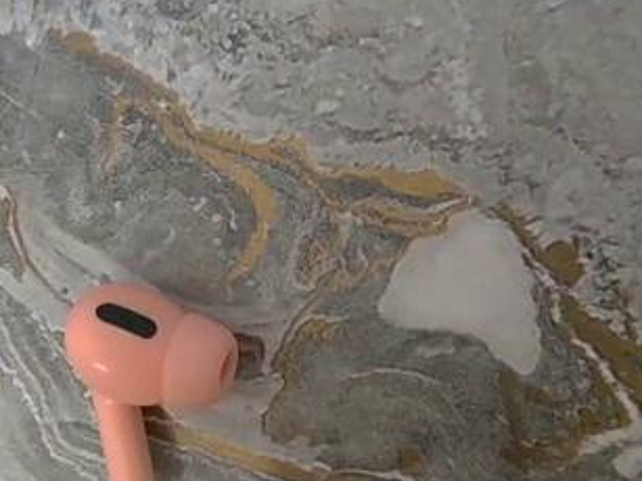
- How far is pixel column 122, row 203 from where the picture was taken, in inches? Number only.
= 4.6
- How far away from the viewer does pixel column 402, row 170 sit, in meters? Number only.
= 0.105
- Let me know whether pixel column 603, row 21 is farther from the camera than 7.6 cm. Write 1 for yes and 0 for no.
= 1
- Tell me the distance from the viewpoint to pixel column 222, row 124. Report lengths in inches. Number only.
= 4.4
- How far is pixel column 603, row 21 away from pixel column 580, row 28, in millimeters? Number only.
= 3
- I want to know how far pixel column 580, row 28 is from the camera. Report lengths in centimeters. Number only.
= 9.8
